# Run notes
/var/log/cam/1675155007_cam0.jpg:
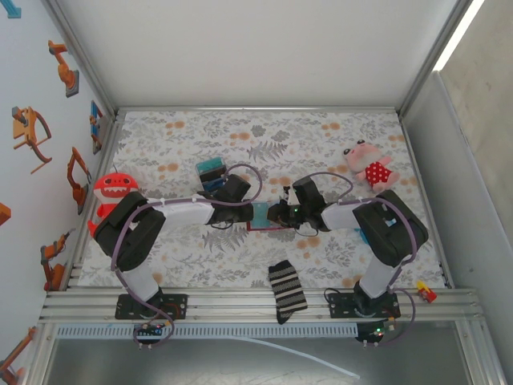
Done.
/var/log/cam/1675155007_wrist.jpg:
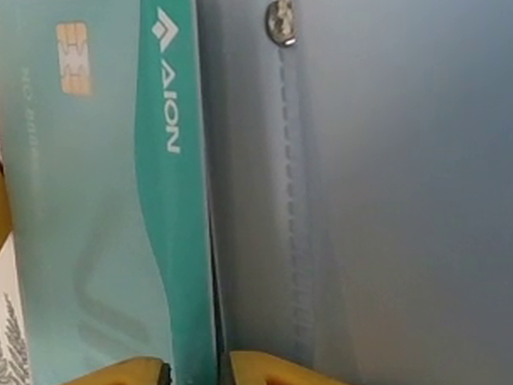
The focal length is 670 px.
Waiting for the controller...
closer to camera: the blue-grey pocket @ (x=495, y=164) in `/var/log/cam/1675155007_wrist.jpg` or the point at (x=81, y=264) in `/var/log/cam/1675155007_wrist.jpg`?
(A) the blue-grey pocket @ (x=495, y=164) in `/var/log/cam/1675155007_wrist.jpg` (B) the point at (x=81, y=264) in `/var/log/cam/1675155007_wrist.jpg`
A

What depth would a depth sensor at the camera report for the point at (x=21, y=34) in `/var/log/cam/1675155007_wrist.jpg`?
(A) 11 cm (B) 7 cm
A

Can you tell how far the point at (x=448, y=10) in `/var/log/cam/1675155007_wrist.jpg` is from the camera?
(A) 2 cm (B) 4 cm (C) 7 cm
C

